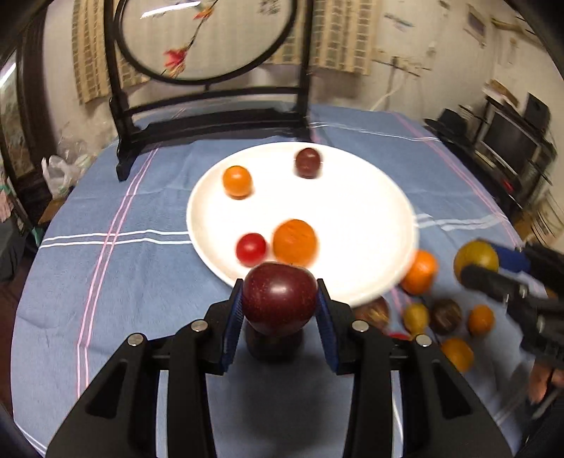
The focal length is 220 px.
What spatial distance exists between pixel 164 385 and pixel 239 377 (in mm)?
64

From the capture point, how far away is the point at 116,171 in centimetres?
29.6

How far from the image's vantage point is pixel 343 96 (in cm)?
93.3

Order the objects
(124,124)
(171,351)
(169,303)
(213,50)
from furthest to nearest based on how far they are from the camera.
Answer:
(213,50), (124,124), (169,303), (171,351)

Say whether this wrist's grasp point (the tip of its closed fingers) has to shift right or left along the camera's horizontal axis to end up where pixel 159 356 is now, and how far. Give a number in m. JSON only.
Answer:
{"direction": "left", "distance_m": 0.045}

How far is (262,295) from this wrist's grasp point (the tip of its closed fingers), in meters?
0.04

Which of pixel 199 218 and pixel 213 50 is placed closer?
pixel 199 218

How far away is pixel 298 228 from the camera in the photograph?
18.9 cm

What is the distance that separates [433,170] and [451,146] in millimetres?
883

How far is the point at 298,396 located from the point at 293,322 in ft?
0.31

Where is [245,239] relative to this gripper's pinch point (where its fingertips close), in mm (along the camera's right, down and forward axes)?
(-29, -28, 58)

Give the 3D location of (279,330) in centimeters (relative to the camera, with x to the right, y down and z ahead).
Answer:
(0.0, 4.7, 9.6)

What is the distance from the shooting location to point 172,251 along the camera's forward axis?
0.21 meters

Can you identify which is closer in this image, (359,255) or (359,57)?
(359,255)

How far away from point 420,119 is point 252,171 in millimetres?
1315

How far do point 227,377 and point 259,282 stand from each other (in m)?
0.10

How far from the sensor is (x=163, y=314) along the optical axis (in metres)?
0.17

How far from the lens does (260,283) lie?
0.316 ft

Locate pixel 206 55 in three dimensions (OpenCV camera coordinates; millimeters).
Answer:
(-283, -684, 599)

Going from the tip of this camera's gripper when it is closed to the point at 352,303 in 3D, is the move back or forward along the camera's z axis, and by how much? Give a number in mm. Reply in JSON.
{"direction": "forward", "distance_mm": 20}

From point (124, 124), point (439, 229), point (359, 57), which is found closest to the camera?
point (439, 229)

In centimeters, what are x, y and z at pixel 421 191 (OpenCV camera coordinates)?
(24.8, -7.1, 31.6)

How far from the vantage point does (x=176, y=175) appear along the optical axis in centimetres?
29.9

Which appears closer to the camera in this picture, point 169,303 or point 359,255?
point 169,303

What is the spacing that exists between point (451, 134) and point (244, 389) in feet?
4.37

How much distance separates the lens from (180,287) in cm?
18.7

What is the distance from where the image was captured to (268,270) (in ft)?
0.33
